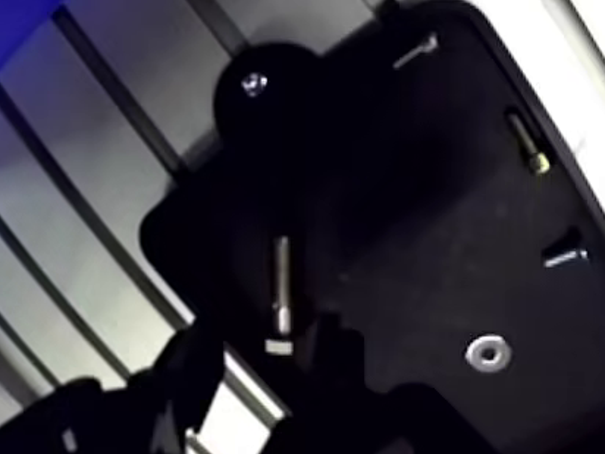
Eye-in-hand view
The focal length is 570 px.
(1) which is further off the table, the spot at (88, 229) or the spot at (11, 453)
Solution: The spot at (11, 453)
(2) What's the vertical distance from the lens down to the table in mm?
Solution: 194 mm
